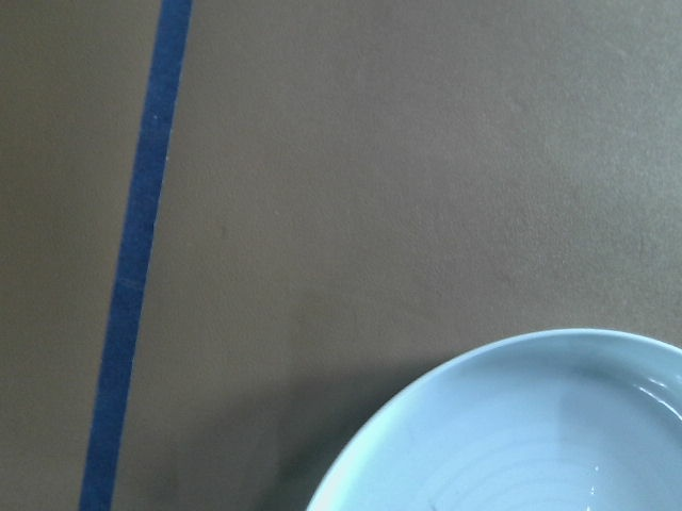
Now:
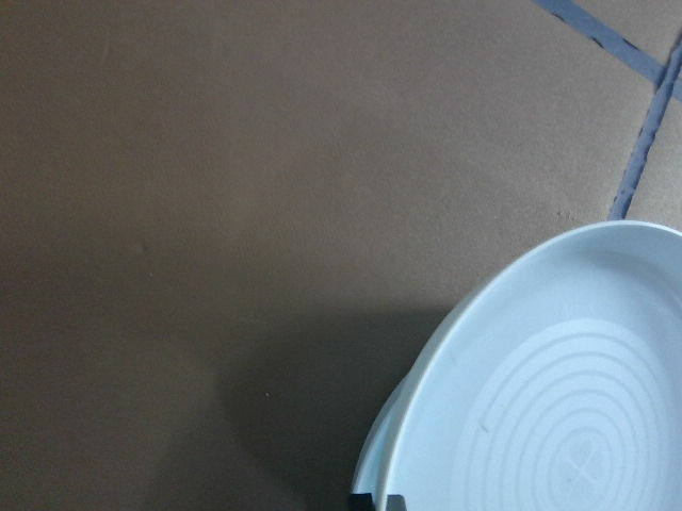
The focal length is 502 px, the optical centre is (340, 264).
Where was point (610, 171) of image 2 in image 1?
out of view
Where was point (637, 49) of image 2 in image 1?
out of view
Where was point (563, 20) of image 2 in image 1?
out of view
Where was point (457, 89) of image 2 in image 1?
out of view
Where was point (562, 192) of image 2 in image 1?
out of view
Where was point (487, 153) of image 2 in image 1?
out of view
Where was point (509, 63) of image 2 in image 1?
out of view
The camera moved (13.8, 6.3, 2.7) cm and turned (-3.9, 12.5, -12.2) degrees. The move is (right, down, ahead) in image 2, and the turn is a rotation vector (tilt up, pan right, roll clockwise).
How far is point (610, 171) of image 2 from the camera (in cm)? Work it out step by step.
Match in image 1: out of view, so can't triangulate
Estimated depth ≈ 24.7 cm
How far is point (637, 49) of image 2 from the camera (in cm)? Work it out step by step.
Match in image 1: out of view, so can't triangulate
Estimated depth ≈ 24.3 cm
